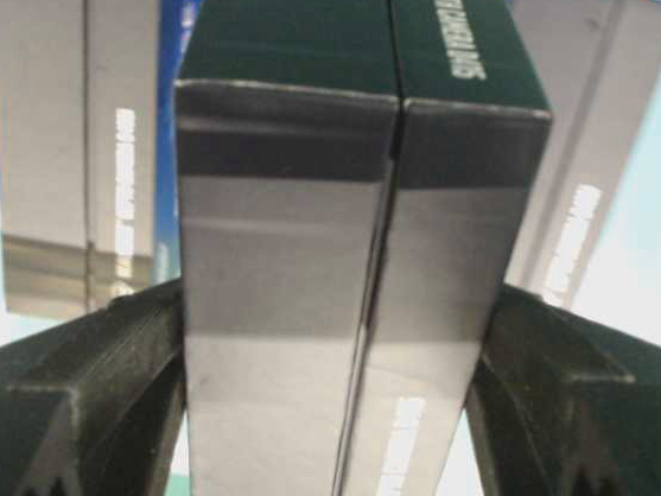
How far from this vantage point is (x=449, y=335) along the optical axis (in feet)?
0.41

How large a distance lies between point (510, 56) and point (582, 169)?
0.482 feet

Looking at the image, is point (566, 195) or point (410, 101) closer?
point (410, 101)

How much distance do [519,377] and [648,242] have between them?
0.23 metres

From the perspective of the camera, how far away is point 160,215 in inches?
10.58

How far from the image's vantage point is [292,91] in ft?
0.31

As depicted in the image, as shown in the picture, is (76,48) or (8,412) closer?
(8,412)

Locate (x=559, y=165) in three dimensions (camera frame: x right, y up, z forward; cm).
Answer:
(7.2, 2.6, 24.4)

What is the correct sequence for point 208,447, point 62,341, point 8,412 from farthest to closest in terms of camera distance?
1. point 208,447
2. point 62,341
3. point 8,412

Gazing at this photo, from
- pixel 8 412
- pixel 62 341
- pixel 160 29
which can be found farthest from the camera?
pixel 160 29

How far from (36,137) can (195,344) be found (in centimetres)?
15.6

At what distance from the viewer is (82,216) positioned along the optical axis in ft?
0.87

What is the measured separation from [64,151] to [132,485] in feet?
0.53

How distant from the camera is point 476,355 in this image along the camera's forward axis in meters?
0.13

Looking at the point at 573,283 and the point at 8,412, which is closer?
the point at 8,412

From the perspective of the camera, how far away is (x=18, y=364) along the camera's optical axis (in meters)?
0.10

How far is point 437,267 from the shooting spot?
0.12m

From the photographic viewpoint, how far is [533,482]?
116mm

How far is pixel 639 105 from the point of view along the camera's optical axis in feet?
0.78

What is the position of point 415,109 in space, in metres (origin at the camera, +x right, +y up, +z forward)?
(0.011, 0.017, 0.097)

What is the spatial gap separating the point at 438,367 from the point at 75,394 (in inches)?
2.45

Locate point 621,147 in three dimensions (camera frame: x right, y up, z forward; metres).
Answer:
(0.091, 0.031, 0.242)

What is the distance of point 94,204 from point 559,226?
156 millimetres
